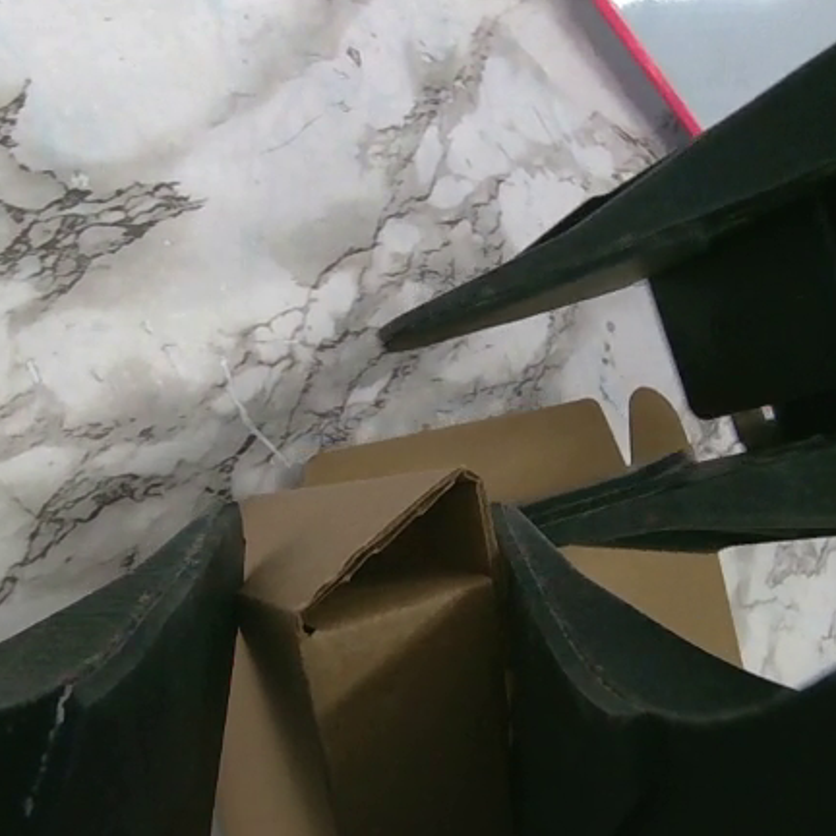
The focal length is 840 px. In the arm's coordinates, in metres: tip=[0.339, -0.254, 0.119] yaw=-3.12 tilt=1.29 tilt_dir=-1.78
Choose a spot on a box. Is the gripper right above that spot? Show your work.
Box: pixel (360, 784)
Where the gripper would land: (365, 522)
Gap right in the picture ≈ -0.012 m
Gap up in the picture ≈ -0.042 m
Picture right, in the arm's axes = (cos(yaw), sin(yaw)) = (cos(-3.12), sin(-3.12)) = (-1.000, -0.022)
Picture up, in the arm's axes = (-sin(yaw), cos(yaw)) = (0.022, -1.000)
Move = gap right × picture right + gap up × picture up = -0.012 × (-1.000, -0.022) + (-0.042) × (0.022, -1.000) = (0.011, 0.042) m
Target = tip + move = (0.339, -0.254) + (0.011, 0.042) = (0.350, -0.212) m
Distance to move = √(0.011² + 0.042²) = 0.043 m
Lined up (within 0.02 m)? 0.043 ≥ 0.02, so no
